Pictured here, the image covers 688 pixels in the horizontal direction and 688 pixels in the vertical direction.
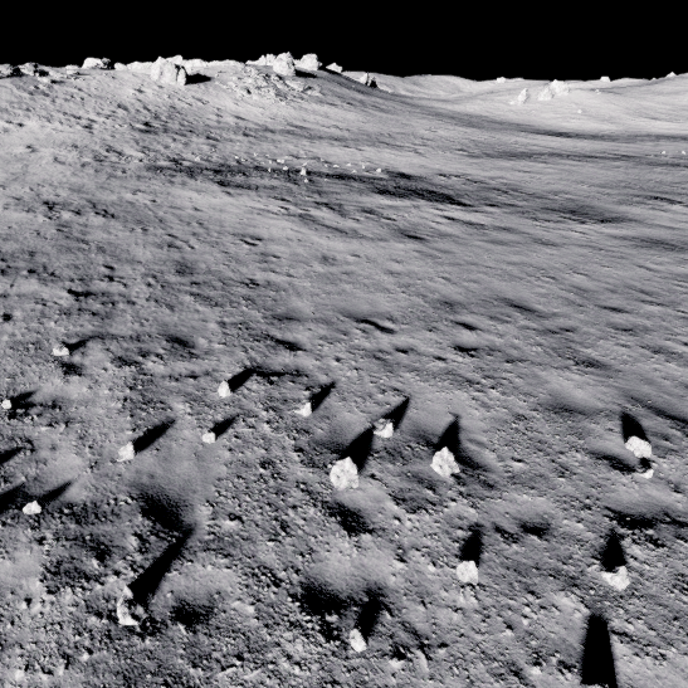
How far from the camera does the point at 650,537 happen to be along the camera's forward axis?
5120 millimetres

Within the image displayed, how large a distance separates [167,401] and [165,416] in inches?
14.9

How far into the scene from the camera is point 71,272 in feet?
35.1

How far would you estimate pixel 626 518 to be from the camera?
5.33 meters

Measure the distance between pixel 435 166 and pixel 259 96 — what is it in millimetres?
29756

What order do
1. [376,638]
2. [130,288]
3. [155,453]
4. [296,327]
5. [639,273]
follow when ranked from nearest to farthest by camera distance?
[376,638]
[155,453]
[296,327]
[130,288]
[639,273]

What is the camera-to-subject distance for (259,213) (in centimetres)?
1646

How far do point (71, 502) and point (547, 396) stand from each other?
7.61 m

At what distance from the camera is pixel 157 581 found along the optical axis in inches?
168

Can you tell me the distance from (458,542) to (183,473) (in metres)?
3.71

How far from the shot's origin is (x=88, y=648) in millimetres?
3710

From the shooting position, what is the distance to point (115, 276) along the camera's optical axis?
10667 millimetres

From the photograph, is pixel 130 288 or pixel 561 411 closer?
pixel 561 411

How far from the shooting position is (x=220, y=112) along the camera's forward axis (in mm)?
40445

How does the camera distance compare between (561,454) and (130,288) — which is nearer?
(561,454)

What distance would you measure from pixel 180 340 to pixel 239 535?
4.74m

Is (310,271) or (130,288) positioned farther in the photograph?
(310,271)

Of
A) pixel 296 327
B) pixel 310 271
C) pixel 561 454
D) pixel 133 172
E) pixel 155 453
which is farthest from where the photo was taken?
pixel 133 172

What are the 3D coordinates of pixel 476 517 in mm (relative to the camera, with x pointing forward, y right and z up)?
(5198, 1680, -2220)

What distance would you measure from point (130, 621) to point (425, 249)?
12.5 m

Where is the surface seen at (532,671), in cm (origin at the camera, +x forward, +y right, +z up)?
(385, 177, -309)

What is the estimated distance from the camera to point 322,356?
807 centimetres

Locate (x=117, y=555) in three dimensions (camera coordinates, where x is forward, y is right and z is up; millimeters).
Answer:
(4466, -2592, -2416)
